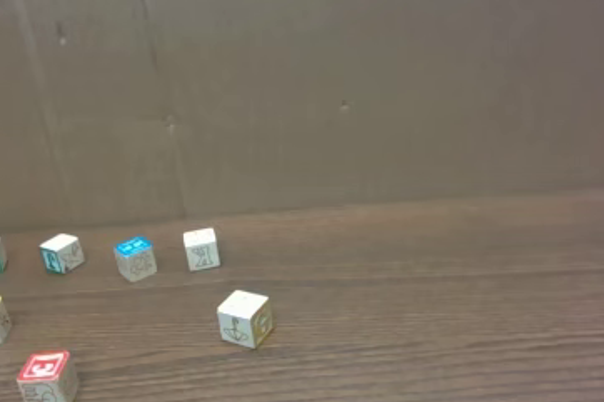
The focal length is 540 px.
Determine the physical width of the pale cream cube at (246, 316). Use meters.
Around 0.044 m
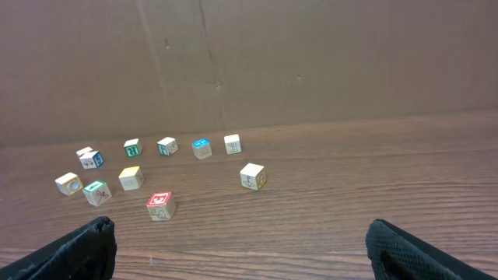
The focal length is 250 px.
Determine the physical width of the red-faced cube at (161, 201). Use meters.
Around 0.039 m
